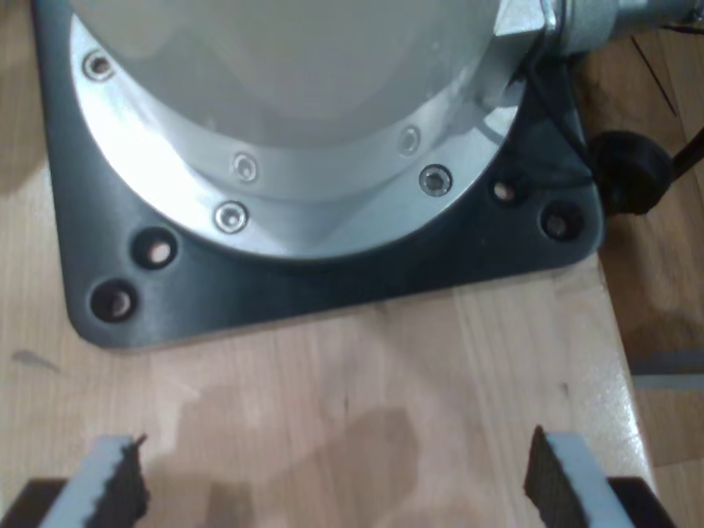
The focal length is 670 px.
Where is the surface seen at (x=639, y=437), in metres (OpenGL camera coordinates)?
(0.078, -0.046, -0.185)

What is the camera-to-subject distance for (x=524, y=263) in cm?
18.7

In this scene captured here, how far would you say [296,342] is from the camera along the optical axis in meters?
0.185

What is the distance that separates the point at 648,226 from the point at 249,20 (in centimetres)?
96.5

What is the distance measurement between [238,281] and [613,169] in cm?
11.1

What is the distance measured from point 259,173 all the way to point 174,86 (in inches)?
1.49

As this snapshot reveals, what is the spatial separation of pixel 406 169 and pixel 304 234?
3.2 cm

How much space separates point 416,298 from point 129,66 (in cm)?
9.6

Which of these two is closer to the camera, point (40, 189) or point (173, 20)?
point (173, 20)

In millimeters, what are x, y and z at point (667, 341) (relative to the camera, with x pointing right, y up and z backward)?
(435, -100, -938)

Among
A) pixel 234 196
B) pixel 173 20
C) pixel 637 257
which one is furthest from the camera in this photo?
pixel 637 257

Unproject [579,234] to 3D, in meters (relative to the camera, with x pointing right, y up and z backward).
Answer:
(0.063, 0.010, -0.190)

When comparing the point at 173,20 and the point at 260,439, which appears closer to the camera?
the point at 173,20

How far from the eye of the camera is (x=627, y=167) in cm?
19.2

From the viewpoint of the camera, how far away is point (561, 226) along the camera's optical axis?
0.192 meters

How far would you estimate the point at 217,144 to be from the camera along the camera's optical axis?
0.154 meters

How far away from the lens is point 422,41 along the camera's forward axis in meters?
0.118

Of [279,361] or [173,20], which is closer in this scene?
[173,20]

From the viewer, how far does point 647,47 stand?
3.352 ft

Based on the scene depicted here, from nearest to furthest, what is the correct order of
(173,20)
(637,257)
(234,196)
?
(173,20)
(234,196)
(637,257)

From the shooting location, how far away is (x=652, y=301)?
94.7cm

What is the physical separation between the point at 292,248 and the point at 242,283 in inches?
0.76

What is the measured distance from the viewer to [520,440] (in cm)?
18.3
